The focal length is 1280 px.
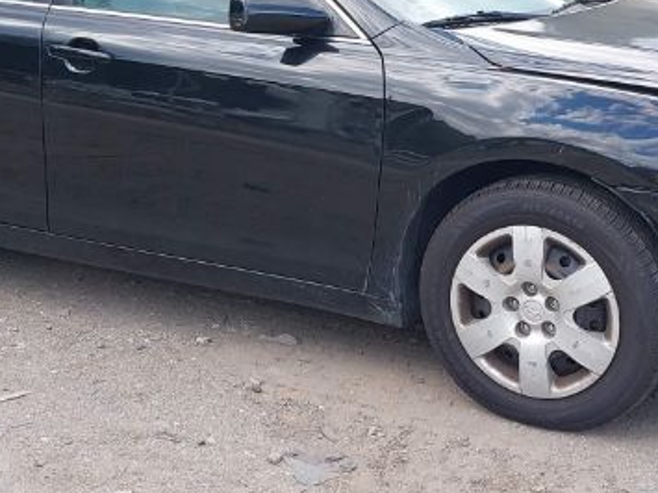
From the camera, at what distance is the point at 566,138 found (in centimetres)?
365

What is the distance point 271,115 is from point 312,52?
0.79 feet

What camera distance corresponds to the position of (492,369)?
3875 mm

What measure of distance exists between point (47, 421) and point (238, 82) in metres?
1.21

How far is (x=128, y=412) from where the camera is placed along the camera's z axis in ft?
13.1

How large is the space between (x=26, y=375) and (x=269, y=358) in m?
0.81

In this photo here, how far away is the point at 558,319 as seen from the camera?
3.73 metres

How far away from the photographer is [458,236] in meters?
3.83

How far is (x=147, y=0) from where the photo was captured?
4.39 m

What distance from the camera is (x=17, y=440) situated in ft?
12.5

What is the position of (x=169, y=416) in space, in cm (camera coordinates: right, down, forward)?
(-49, 51, 397)

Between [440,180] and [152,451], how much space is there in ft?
3.79

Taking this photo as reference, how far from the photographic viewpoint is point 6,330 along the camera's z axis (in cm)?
465

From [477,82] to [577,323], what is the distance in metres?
0.76

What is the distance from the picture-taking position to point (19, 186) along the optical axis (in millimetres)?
4617

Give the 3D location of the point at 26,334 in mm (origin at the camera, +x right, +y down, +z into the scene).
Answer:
(-1081, 311, 4620)

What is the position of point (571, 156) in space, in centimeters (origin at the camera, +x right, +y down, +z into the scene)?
(69, -26, 365)

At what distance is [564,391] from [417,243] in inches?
24.6
